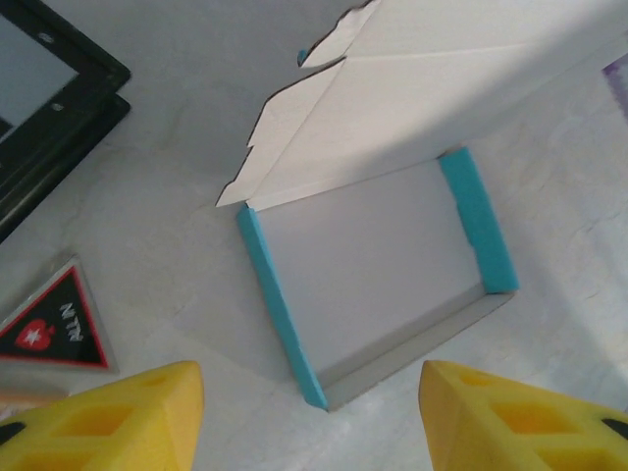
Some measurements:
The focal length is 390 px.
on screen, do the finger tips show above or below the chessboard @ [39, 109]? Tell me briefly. The finger tips appear below the chessboard @ [39, 109] in the photo.
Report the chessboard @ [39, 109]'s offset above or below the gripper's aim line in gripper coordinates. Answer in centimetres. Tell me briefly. It's 4.7 centimetres up.
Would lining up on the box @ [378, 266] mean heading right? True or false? true
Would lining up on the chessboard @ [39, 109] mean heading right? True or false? false
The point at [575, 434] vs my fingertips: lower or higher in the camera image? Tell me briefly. The point at [575, 434] is lower in the camera image.
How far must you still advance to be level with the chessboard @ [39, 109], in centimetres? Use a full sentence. The forward offset of the chessboard @ [39, 109] from the gripper's fingertips along the approach axis is 12.4 centimetres.
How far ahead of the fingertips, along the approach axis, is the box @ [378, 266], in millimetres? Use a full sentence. Counting only the direction the gripper points, the box @ [378, 266] is ahead of the jaw tips by 191 millimetres.
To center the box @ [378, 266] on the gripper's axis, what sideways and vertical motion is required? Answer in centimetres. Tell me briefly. Shift 5.4 centimetres right and 8.0 centimetres down.
